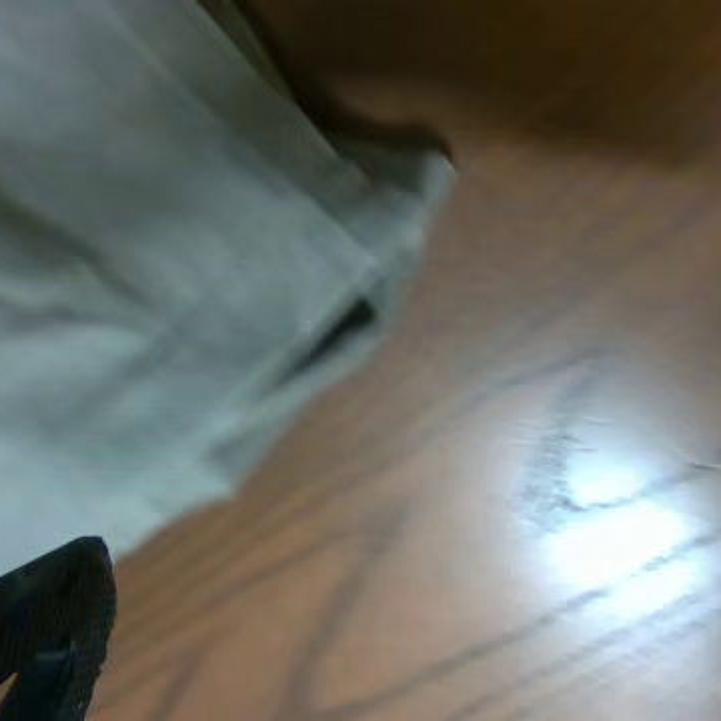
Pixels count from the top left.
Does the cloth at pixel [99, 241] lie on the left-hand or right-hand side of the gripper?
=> left
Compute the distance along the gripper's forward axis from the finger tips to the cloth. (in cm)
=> 14.0 centimetres
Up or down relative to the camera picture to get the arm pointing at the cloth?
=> up
